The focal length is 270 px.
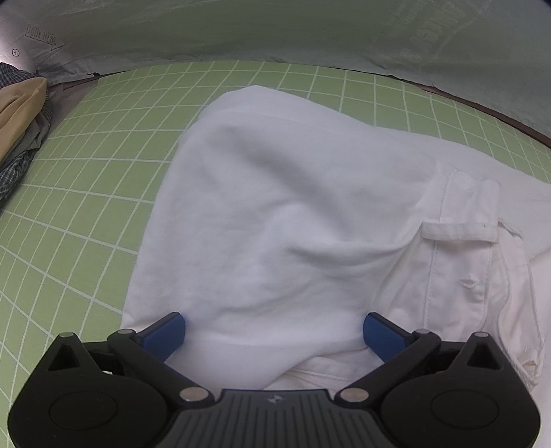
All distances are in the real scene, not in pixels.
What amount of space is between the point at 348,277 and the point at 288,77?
289 mm

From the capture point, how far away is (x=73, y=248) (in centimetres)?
20.0

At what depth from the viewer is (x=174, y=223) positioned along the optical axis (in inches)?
5.03

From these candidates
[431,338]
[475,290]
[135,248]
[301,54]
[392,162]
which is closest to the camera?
[431,338]

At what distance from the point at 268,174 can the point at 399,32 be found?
0.285 meters

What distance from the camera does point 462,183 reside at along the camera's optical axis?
0.129 meters

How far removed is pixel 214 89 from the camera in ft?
1.017

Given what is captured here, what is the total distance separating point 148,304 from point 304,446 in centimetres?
11.0

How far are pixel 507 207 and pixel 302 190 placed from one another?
19.7cm

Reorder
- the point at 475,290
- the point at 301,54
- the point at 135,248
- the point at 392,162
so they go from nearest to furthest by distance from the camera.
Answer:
the point at 475,290, the point at 392,162, the point at 135,248, the point at 301,54

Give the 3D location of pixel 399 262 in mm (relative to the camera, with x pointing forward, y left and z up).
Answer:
(126, -63, -19)

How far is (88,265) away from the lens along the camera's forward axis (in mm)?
190

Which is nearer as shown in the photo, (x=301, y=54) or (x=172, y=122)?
(x=172, y=122)

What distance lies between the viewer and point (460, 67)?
0.247m

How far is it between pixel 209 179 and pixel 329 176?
0.188 ft

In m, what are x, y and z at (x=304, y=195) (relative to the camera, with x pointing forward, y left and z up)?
(0.127, -0.013, 0.013)

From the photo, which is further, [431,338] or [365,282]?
[365,282]

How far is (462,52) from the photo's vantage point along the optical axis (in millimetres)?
224

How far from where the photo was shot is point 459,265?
0.111 metres

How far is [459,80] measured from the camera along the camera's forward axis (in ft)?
0.868

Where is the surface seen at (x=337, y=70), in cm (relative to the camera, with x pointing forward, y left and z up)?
(32.3, -8.3, 21.4)

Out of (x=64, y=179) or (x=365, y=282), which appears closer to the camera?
(x=365, y=282)

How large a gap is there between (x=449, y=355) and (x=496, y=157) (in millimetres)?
288
